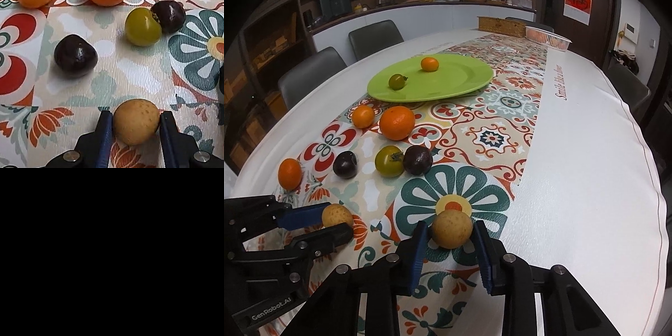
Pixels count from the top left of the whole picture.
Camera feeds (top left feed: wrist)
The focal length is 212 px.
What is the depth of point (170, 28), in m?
0.162
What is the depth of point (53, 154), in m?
0.115
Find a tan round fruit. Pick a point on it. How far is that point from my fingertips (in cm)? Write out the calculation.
Where the fingertips would meet: pixel (135, 118), depth ≈ 13.1 cm
Tan round fruit: pixel (136, 121), depth ≈ 10.9 cm
Forward = object depth − fingertip depth = 10.9 − 13.1 = -2.2 cm
Right of the fingertips ≈ 0.0 cm
Down from the fingertips ≈ -0.4 cm
Total distance = √(forward² + right² + down²) = √((-2.2)² + 0.0² + (-0.4)²) = 2.2 cm
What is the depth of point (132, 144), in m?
0.111
